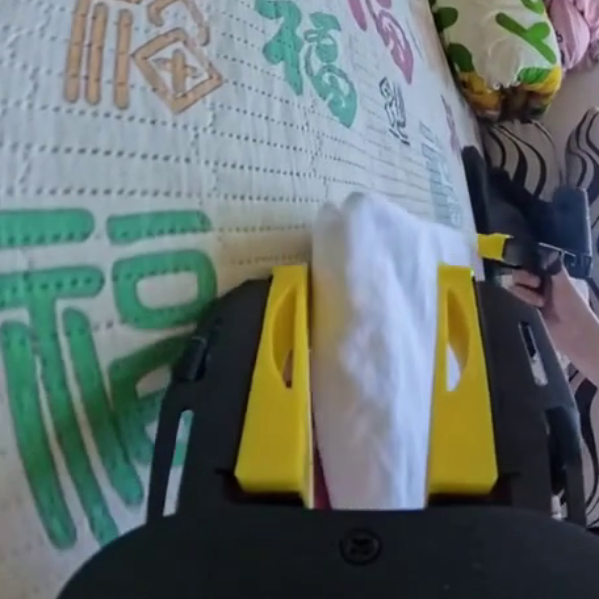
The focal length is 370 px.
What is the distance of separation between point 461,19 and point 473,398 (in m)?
0.840

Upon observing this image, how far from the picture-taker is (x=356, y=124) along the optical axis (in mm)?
237

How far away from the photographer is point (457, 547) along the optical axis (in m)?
0.047

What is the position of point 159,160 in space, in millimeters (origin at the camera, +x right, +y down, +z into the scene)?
(-52, -48, 124)

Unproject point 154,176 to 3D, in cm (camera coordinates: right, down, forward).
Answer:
(-5.2, -4.1, 12.2)

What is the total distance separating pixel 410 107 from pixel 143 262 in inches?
13.10

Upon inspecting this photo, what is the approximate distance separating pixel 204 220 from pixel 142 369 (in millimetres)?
58

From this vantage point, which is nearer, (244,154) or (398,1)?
(244,154)

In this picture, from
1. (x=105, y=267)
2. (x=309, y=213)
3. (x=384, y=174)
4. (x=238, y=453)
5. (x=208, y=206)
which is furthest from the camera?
(x=384, y=174)

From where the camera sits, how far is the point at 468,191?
0.545 metres

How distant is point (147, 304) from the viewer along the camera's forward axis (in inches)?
4.65

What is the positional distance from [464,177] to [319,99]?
434 millimetres

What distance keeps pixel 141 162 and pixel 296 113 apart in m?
0.099

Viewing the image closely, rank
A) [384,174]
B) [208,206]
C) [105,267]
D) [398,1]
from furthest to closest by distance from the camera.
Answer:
[398,1]
[384,174]
[208,206]
[105,267]

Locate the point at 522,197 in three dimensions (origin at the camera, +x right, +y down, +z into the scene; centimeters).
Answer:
(46.5, -21.0, 66.2)

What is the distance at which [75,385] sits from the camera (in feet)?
0.320

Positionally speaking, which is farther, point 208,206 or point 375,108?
point 375,108

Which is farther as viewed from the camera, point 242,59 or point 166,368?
point 242,59

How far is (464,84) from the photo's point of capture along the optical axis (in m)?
0.673

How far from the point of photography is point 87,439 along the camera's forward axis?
0.098 metres

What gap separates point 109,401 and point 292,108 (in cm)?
16.1

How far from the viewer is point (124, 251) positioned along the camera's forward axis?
0.370 ft

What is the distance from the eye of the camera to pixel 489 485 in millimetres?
59
